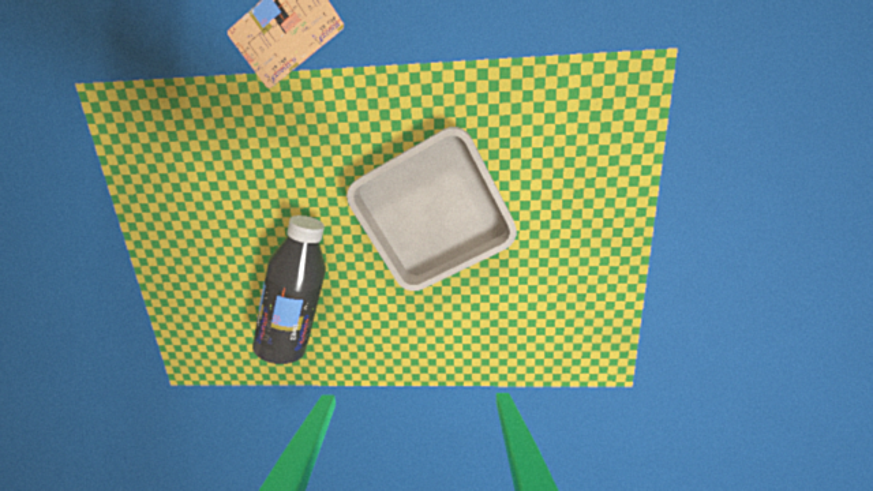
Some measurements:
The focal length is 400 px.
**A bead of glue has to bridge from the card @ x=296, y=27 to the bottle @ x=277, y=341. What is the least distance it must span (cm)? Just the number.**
11.2

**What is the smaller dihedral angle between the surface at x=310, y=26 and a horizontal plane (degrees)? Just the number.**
0

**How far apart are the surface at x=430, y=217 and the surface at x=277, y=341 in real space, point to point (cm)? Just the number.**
18.3

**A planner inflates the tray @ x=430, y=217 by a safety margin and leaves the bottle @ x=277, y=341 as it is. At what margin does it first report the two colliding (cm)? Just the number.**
3.2

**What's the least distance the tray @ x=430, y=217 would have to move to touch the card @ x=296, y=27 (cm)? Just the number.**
10.5

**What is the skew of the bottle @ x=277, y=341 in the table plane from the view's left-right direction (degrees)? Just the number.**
72

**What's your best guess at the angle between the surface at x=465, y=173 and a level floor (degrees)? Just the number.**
0

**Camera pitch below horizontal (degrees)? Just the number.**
70

